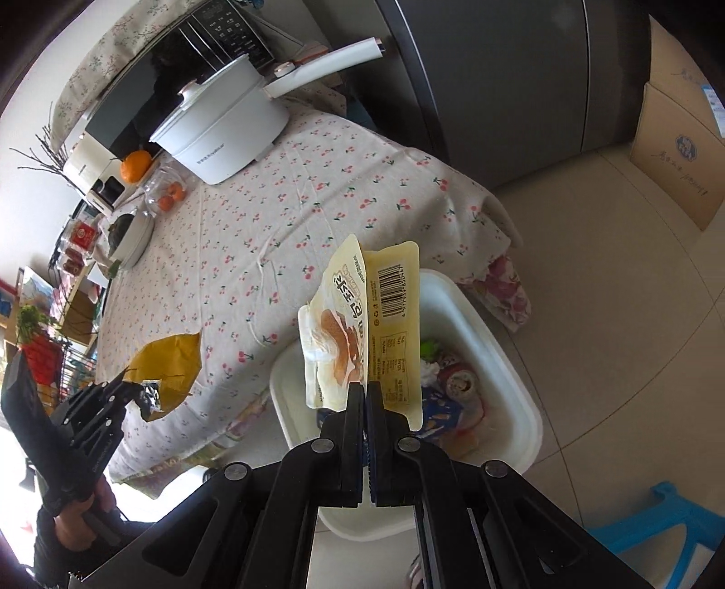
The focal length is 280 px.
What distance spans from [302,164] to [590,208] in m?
0.629

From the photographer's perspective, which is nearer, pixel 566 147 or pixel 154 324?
pixel 154 324

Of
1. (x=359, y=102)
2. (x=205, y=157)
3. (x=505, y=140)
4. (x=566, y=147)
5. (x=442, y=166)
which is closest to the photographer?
(x=442, y=166)

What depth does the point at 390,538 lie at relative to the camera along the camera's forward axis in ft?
1.332

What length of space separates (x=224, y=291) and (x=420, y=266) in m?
0.234

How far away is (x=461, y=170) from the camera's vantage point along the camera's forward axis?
1.477 ft

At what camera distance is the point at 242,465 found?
0.067 meters

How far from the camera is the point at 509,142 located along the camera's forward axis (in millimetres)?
409

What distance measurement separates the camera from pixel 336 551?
1.400 ft

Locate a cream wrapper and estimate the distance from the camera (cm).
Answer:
(363, 326), 13.2 cm

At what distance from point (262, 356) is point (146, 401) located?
129 millimetres

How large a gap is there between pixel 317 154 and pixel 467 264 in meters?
0.253

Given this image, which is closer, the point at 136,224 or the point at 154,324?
the point at 154,324

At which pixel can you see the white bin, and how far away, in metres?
(521,390), 0.200 metres

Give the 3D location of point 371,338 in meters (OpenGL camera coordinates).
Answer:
(0.004, -0.010, -0.138)

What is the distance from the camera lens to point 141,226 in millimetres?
490

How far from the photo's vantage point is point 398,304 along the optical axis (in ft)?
0.453

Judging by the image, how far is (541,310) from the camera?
0.444m

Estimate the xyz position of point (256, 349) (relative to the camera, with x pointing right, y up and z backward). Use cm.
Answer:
(-10.7, -3.0, -26.0)
